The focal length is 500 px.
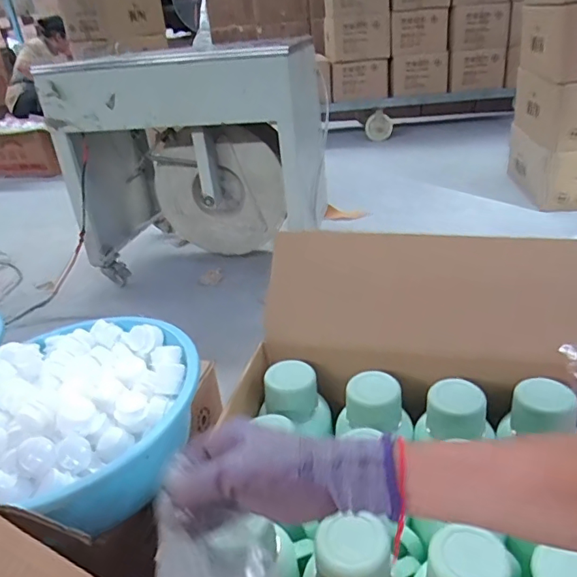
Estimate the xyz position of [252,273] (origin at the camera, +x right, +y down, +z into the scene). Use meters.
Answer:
(-0.124, -0.053, 1.744)

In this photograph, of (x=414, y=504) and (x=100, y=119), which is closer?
(x=414, y=504)

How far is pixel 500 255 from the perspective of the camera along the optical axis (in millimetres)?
837

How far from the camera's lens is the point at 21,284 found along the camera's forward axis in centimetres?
185.1

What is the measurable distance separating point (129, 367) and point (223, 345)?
3.043 ft

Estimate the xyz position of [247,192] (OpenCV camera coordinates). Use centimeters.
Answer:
(-13.8, -32.5, 167.2)

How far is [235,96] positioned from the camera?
4.577ft

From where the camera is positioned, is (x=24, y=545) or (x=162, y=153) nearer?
(x=24, y=545)

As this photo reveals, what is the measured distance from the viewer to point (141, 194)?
6.463 ft

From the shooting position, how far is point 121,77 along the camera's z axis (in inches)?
54.19

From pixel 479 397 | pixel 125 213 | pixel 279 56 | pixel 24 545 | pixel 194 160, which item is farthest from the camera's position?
pixel 125 213

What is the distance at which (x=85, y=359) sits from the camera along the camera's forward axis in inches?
29.74

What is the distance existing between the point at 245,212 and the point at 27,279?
863 millimetres

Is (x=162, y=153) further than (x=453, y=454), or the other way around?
(x=162, y=153)

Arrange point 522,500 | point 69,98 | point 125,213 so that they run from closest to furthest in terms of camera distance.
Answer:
point 522,500 → point 69,98 → point 125,213

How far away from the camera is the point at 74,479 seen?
0.592 m

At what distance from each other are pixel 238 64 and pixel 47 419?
0.998 meters

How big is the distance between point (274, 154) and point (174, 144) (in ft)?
1.068

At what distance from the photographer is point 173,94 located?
55.78 inches

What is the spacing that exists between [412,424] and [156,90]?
1144mm

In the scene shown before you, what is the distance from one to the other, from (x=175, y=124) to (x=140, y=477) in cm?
116.4

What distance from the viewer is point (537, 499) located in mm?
332

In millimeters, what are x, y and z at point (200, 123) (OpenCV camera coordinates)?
(-271, -512, 1520)
